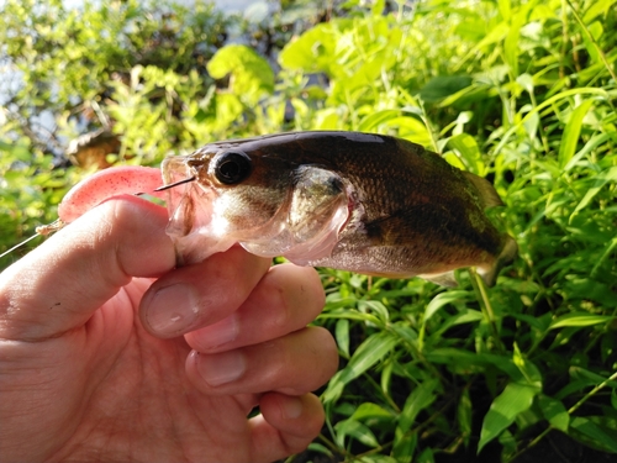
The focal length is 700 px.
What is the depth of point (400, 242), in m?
0.313
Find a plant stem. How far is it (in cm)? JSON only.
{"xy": [486, 308], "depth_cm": 40.5}
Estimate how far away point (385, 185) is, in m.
0.306
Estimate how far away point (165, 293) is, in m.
0.325
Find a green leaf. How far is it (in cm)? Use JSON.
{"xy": [360, 362], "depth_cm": 40.5}
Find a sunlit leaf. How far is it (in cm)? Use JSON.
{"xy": [505, 410], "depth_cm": 36.9}
